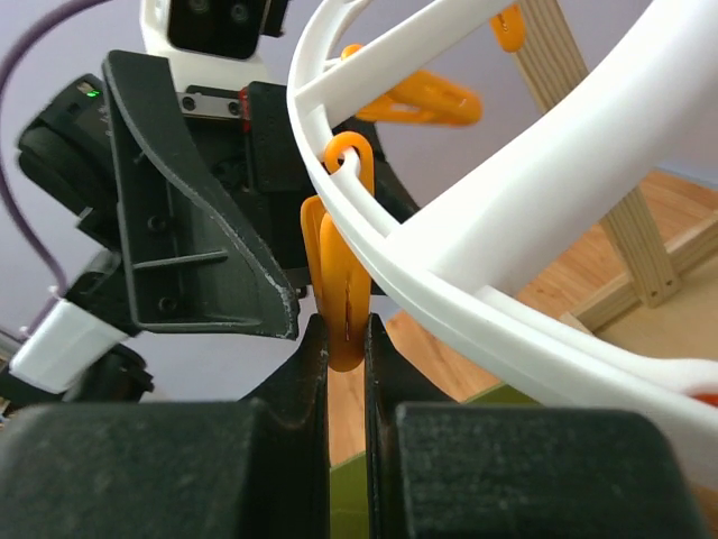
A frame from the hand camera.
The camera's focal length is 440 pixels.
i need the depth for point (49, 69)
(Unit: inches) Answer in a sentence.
Point (49, 69) appears at a camera distance of 23.2 in.
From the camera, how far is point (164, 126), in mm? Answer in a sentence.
Relative to the camera, point (164, 126) sits at a depth of 153 mm.
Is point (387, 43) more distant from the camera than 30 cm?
No
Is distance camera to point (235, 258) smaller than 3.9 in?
No
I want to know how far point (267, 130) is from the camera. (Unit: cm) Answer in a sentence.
In this image, the depth of point (267, 130) is roughly 20.3 cm.
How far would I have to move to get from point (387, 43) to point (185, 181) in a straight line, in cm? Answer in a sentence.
The Euclidean distance from point (387, 43) to point (185, 181) measures 7.5 cm.
